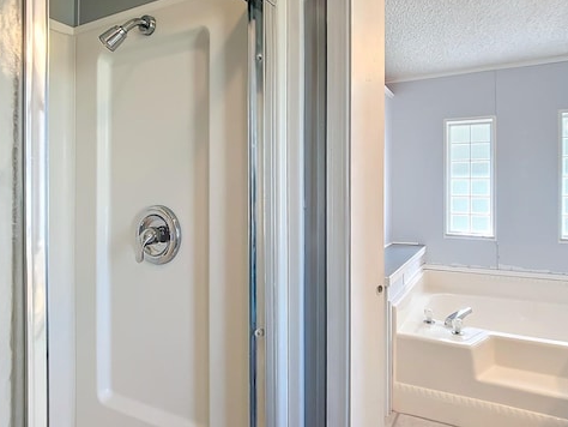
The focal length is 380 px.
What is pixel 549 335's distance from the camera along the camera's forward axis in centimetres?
277

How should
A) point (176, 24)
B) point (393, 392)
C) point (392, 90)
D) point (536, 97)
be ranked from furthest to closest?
1. point (392, 90)
2. point (536, 97)
3. point (393, 392)
4. point (176, 24)

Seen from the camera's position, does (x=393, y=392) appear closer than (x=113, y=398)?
No

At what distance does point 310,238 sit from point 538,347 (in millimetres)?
1960

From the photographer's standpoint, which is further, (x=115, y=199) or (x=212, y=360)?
(x=115, y=199)

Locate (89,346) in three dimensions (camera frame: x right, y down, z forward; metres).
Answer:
(-0.64, 0.43, 1.28)

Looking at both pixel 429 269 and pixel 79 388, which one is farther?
pixel 429 269

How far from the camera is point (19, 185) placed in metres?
0.58

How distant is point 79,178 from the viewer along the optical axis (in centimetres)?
127

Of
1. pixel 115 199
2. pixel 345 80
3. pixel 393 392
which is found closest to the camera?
pixel 345 80

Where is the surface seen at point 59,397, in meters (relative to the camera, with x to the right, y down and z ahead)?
(-0.75, 0.61, 1.31)

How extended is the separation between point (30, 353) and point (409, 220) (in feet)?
10.7

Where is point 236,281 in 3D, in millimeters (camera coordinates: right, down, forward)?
(-121, 171, 983)

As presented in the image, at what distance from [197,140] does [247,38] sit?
0.30 metres

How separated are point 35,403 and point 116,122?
0.85 metres

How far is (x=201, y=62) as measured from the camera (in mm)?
1009

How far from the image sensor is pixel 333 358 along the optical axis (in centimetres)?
90

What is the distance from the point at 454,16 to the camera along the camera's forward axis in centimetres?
217

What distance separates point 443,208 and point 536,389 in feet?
5.37

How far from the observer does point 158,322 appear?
1143mm

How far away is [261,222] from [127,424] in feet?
2.65

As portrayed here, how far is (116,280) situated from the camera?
1.23 meters

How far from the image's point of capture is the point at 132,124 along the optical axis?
1164 millimetres
